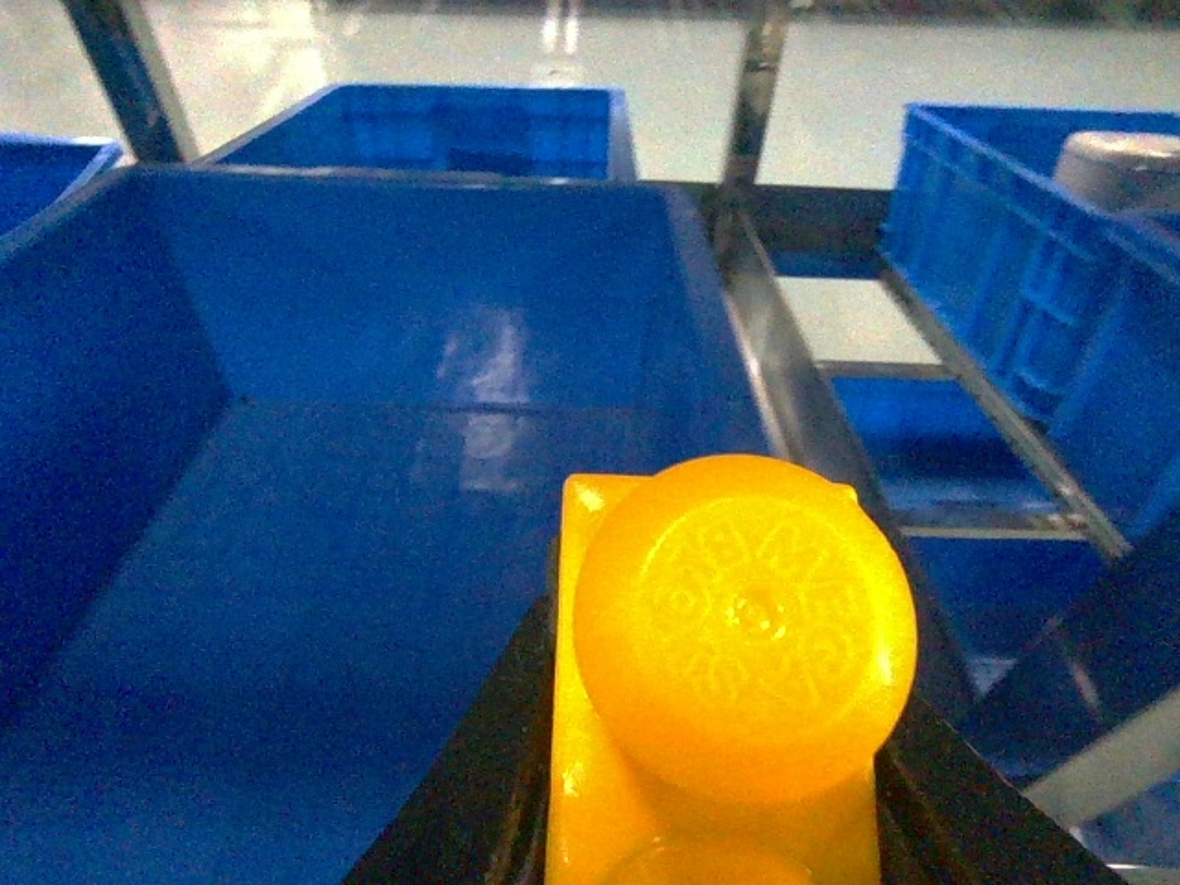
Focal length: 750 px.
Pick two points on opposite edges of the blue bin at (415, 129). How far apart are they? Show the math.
Actual span ≈ 32.9 cm
Opposite edges: (261, 126), (630, 135)
Span in the image = √((630 − 261)² + (135 − 126)²) = 369 px
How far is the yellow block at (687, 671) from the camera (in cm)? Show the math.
Actual span ≈ 3.2 cm
Opposite edges: (557, 666), (911, 681)
Span in the image = √((911 − 557)² + (681 − 666)²) = 354 px
Distance from the camera = focal length × actual span ÷ span in the image = 750 × 3.2 ÷ 354 = 6.8 cm
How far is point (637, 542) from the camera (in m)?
0.068
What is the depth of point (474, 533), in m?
0.458
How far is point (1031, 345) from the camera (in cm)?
58.6
